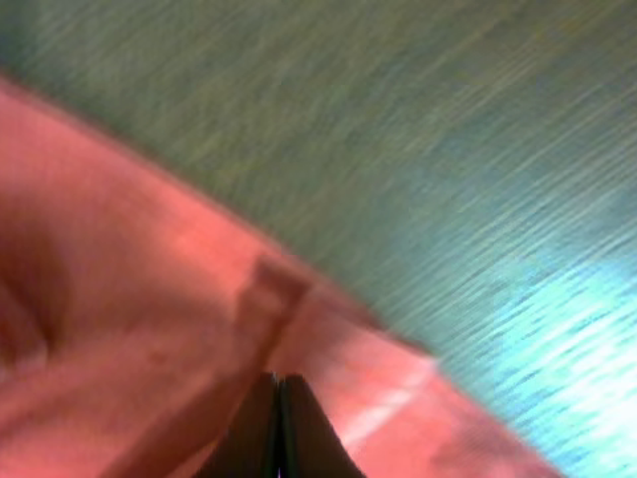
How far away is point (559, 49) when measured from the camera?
4.57 inches

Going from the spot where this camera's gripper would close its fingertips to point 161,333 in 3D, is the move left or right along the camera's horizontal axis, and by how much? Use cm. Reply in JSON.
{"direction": "left", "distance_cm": 3.5}

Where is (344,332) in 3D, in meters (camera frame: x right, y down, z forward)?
(0.007, 0.026, 0.119)

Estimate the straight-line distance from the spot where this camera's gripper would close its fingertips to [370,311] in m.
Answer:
0.037

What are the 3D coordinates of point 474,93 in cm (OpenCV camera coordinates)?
(4.0, -3.8, 11.6)

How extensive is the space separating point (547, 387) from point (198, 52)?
5.17 inches

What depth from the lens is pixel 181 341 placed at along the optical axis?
0.385 ft

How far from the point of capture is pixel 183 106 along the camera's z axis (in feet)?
0.363

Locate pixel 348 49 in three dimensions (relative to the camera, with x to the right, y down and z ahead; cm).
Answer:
(0.8, -4.9, 11.2)

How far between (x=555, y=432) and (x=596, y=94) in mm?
92

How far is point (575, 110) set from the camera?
118 mm

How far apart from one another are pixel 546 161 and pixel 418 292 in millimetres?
48

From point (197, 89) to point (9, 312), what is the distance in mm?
82

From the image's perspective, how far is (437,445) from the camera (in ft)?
0.409

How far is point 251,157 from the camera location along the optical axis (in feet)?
0.372

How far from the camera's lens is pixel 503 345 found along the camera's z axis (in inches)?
4.84

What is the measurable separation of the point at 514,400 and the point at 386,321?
0.139 ft

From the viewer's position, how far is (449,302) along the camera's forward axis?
121mm

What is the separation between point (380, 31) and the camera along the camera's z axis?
4.43 inches

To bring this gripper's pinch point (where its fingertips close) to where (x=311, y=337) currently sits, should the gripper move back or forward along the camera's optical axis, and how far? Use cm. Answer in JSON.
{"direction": "forward", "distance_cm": 2.4}

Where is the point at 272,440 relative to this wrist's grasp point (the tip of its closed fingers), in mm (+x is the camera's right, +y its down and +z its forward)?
(2, -3, -28)

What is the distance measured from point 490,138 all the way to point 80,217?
4.43 inches
